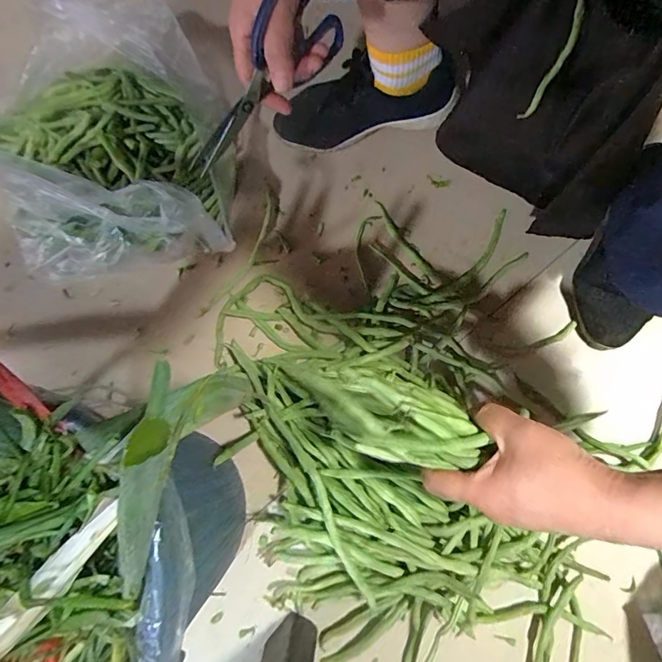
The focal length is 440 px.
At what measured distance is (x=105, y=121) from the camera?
510 millimetres

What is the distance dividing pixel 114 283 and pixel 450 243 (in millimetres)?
426

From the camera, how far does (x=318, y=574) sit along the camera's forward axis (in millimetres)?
480

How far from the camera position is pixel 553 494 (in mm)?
273

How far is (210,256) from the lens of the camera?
1.850 feet

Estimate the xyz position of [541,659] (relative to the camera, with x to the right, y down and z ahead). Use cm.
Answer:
(21.3, 32.7, 45.2)

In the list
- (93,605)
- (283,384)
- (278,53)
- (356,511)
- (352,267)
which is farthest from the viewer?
(352,267)

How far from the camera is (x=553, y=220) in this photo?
0.541 metres

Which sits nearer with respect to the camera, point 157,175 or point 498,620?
point 498,620

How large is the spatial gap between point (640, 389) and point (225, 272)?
1.733ft

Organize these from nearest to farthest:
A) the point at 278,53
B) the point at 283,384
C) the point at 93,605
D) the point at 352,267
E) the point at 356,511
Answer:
the point at 93,605 → the point at 278,53 → the point at 356,511 → the point at 283,384 → the point at 352,267

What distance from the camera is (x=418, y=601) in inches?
17.77

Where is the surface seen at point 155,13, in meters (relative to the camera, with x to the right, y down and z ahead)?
(-0.178, -0.325, 0.436)

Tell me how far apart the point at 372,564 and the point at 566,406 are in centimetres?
27.8

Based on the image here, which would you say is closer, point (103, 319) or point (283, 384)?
point (283, 384)

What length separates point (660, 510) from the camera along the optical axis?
240 millimetres

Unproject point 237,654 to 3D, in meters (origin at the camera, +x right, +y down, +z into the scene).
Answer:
(-0.091, 0.321, 0.479)

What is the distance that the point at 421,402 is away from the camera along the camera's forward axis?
324 millimetres

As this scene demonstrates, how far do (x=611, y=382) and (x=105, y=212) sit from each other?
0.577 m

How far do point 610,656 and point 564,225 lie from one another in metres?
0.474

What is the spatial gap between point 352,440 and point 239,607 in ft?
0.696

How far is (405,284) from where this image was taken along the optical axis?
1.769 ft

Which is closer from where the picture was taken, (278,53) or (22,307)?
(278,53)
